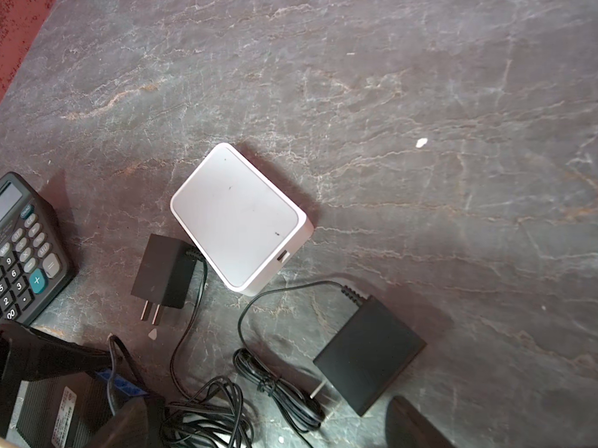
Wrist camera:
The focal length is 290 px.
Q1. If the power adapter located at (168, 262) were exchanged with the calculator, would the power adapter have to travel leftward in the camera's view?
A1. Yes.

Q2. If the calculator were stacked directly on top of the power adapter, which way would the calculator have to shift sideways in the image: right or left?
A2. Right.

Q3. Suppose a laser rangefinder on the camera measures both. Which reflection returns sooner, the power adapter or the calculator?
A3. The power adapter.

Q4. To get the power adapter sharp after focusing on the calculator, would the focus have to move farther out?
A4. No.

